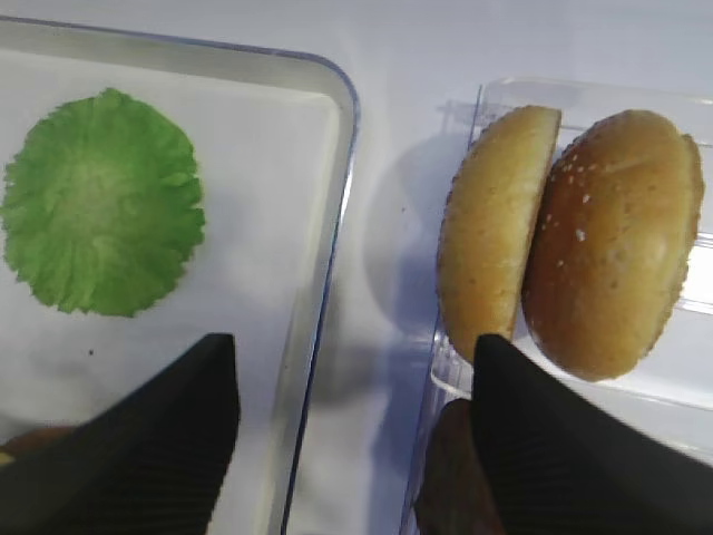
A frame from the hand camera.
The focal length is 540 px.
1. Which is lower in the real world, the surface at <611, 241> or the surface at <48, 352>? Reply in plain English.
It's the surface at <48, 352>.
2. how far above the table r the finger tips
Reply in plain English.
The drop is 14.2 centimetres.
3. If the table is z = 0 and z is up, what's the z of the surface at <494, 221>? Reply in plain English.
Its height is 9.7 centimetres.
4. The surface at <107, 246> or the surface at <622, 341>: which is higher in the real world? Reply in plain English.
The surface at <622, 341> is higher.
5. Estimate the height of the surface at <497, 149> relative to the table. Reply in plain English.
It's 8.9 centimetres up.
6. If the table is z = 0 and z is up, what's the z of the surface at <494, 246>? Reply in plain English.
Its height is 9.6 centimetres.
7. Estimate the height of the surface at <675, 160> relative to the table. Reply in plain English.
Its height is 9.3 centimetres.
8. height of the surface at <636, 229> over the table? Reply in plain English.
Its height is 9.8 centimetres.
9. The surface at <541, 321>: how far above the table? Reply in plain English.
Its height is 7.2 centimetres.
